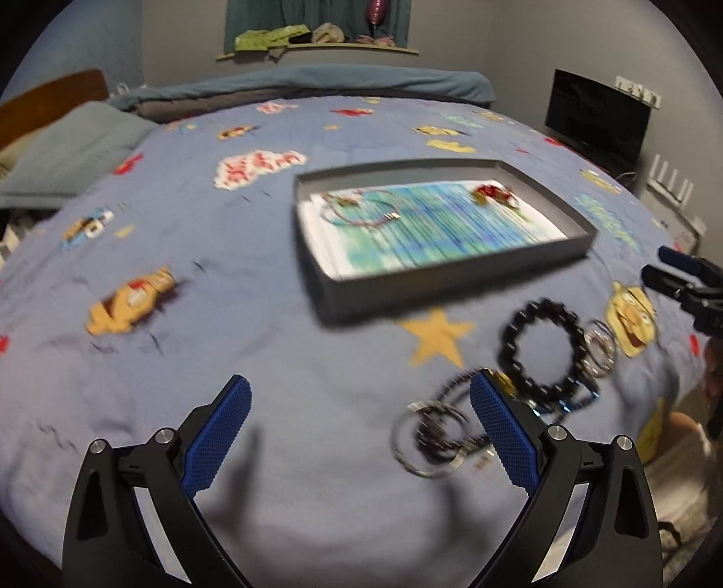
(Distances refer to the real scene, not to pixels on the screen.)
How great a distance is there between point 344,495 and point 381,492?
0.065 feet

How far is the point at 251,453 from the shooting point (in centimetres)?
12.5

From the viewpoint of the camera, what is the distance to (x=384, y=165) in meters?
0.304

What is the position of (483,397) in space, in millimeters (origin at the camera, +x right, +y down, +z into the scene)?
(47, 38, 96)

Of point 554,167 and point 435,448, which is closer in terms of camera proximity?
point 435,448

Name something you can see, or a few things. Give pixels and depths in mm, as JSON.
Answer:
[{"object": "tray", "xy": [457, 278], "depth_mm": 187}]

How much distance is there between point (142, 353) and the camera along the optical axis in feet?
0.490

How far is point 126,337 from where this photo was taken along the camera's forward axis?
0.514 feet

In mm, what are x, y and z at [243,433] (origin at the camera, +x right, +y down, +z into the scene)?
(-65, 74, 130)

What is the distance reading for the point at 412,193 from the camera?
1.026 ft

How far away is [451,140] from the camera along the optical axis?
1.653 feet

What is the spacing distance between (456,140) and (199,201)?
1.684ft

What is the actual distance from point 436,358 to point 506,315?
0.227 ft

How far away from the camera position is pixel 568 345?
0.176 m

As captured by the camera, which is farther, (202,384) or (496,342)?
(496,342)

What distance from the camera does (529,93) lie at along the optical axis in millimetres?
1342

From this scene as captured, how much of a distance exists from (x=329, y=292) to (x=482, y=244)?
16.3 cm

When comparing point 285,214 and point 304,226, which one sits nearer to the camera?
point 304,226
